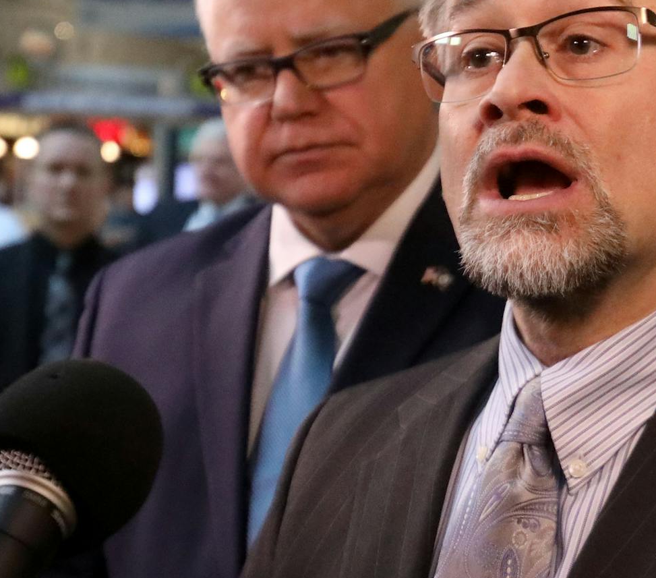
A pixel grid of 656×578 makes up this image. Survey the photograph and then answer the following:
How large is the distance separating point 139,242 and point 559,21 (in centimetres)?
511

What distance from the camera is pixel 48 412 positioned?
45.8 inches

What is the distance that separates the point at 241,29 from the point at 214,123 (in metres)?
4.70

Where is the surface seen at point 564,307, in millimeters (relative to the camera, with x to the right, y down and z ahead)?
(275, 22, 1479)

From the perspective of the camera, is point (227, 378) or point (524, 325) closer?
point (524, 325)

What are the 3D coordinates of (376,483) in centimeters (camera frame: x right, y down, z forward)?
(6, 24, 160)

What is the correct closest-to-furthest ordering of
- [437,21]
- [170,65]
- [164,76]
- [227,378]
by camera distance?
1. [437,21]
2. [227,378]
3. [164,76]
4. [170,65]

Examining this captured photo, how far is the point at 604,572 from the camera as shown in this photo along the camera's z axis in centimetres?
130

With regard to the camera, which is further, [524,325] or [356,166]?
[356,166]

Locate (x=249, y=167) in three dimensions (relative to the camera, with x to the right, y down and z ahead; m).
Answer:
(-0.13, -0.20, 2.11)

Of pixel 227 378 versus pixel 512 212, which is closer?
pixel 512 212

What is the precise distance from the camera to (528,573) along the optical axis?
1.37m

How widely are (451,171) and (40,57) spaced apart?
55.2 feet

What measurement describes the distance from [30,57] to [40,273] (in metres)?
13.6

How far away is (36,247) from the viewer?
4.54 metres

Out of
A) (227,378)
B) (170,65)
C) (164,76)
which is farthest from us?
(170,65)

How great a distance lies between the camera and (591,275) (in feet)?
4.63

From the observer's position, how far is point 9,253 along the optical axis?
15.0 feet

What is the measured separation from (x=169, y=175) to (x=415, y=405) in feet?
33.1

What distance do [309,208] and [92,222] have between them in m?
2.68

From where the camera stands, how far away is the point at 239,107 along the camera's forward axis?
6.97ft

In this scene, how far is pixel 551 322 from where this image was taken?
1503 mm

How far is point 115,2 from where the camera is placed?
17.8ft
